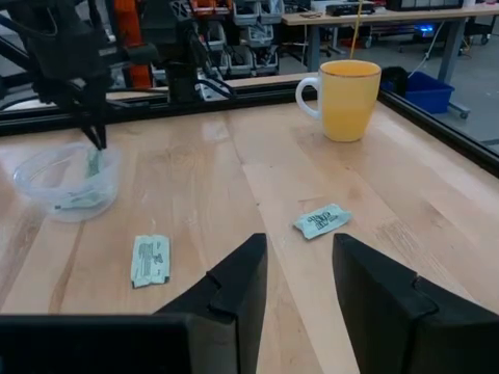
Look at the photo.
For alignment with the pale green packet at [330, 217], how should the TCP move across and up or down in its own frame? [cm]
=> 5.6 centimeters to the right, 9.5 centimeters down
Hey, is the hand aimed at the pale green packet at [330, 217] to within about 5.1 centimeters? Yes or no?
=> no
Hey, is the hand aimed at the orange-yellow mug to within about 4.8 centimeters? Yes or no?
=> no
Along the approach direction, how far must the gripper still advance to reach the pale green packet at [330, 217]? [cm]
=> approximately 22.2 centimeters
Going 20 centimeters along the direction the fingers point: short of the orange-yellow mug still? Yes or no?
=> yes
